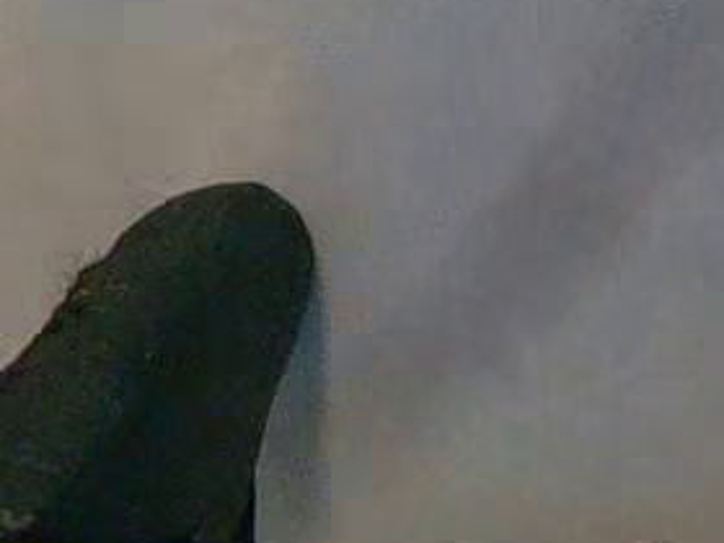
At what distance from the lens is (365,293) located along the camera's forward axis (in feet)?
0.35

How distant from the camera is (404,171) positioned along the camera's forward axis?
0.11 m

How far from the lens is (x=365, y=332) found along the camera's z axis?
10.9 centimetres

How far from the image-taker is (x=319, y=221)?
0.11 m

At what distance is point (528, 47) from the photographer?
10.2 cm

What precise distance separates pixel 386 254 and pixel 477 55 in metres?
0.02

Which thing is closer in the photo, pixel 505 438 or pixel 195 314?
pixel 195 314

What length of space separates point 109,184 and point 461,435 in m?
0.04

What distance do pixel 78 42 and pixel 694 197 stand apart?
0.07 m

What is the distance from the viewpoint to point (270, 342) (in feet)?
0.33

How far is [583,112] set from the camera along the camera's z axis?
0.10m

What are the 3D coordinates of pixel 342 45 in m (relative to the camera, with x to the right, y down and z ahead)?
(-0.002, -0.023, 0.109)

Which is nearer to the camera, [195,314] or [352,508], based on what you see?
[195,314]

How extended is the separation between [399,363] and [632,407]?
23 mm

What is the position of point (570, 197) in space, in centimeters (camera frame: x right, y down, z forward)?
(2.0, -0.7, 10.2)

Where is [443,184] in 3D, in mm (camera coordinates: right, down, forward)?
(8, -8, 105)

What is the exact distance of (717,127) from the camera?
0.321 feet

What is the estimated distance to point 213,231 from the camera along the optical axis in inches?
3.79

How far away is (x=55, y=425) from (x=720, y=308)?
2.35 inches

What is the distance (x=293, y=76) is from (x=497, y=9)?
0.02 metres

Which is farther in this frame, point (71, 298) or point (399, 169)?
point (399, 169)
